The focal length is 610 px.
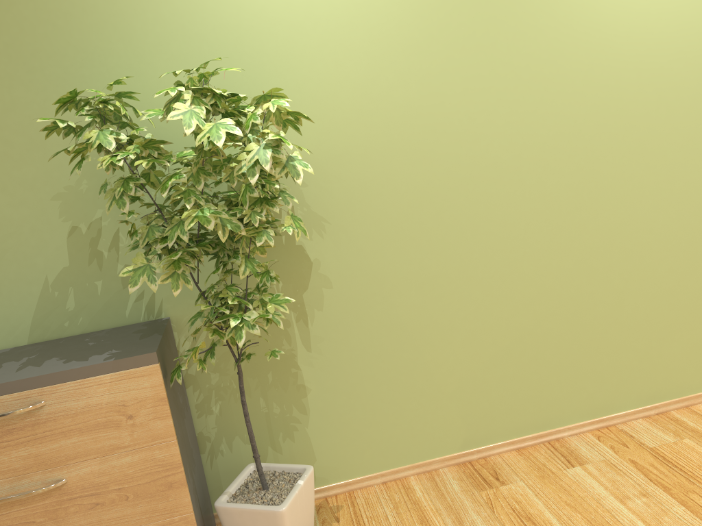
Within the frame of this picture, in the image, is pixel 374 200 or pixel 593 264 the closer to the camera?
pixel 374 200

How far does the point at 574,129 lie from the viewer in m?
2.72

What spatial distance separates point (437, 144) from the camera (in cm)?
261

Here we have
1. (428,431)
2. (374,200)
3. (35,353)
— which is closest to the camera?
(35,353)

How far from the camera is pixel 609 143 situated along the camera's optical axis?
2.76 metres

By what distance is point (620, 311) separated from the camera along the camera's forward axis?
115 inches

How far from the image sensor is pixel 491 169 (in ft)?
8.77

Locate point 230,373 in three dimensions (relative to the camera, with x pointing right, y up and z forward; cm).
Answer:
(-52, -47, 261)

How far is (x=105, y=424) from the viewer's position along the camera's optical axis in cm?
206

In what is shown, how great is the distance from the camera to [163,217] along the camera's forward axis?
2141mm

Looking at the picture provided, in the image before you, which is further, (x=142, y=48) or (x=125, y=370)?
(x=142, y=48)

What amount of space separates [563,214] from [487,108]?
61 centimetres

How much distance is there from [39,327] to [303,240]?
111cm

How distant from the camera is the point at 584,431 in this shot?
2.98m

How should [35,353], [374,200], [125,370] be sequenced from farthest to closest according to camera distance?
1. [374,200]
2. [35,353]
3. [125,370]

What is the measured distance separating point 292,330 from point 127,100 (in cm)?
114

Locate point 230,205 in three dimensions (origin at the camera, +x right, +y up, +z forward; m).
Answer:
(-0.43, 0.20, 2.16)

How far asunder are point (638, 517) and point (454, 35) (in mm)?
2049

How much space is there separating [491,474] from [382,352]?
0.74 m

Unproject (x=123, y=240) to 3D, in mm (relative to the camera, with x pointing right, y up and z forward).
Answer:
(-912, 89, 2433)

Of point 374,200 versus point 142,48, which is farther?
point 374,200

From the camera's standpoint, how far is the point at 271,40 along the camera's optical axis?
2.41 meters

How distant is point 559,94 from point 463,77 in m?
0.45
